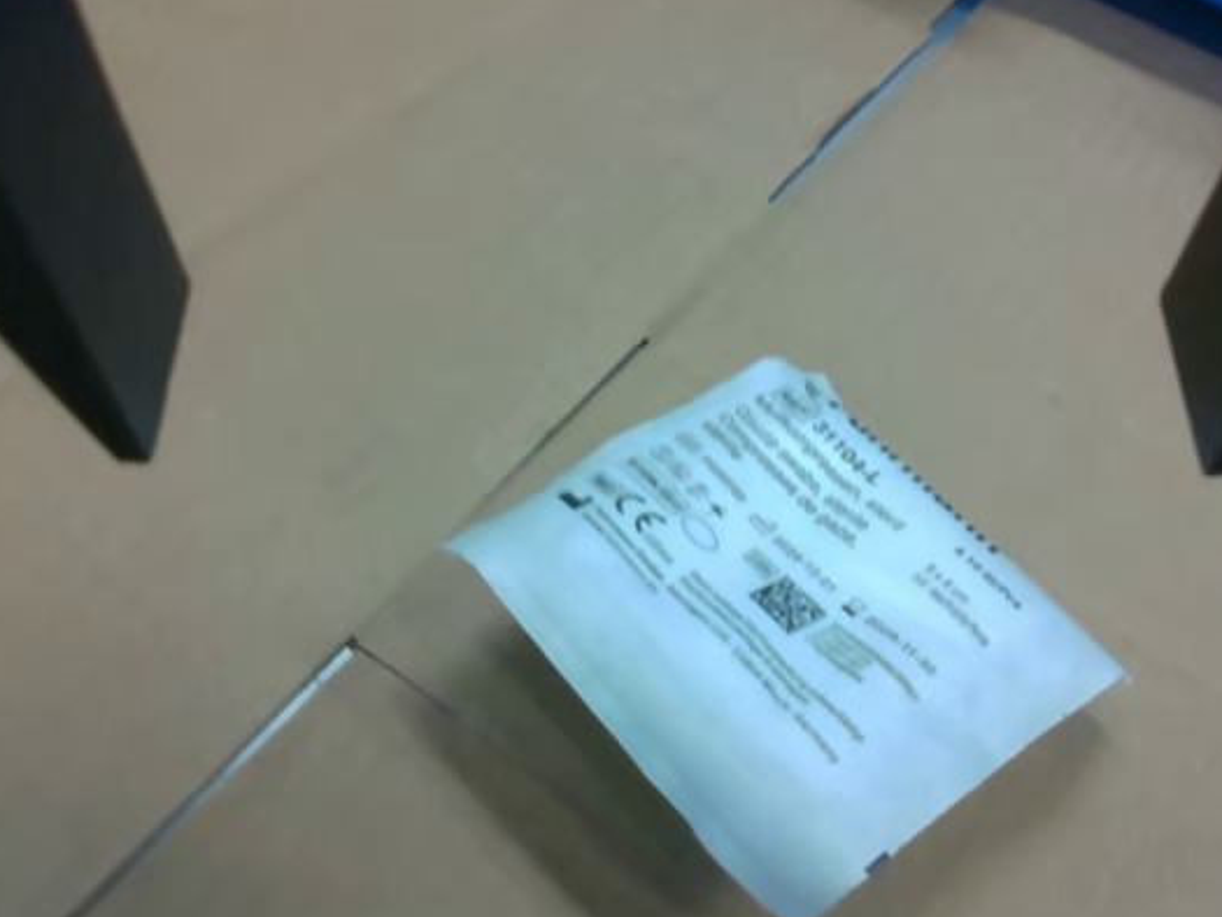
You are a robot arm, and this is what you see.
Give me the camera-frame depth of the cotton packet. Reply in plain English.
The camera depth at the cotton packet is 192 mm.
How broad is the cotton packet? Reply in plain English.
To fit around the cotton packet, the fingers should spread 68 mm.
